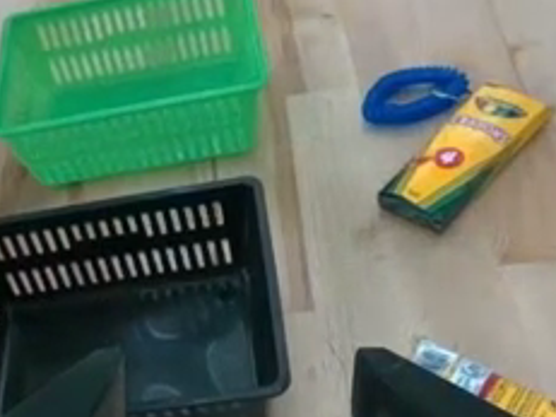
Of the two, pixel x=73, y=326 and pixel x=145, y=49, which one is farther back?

pixel x=145, y=49

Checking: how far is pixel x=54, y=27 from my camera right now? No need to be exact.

approximately 0.48 m

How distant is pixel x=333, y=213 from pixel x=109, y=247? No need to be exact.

approximately 0.12 m

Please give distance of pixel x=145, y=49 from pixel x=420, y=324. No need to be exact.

approximately 0.25 m

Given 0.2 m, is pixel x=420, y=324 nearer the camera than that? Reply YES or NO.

NO

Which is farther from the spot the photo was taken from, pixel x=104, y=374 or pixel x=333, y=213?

pixel x=333, y=213

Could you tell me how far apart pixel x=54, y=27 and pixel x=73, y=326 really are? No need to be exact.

approximately 0.20 m

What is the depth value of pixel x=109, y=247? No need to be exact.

approximately 0.37 m

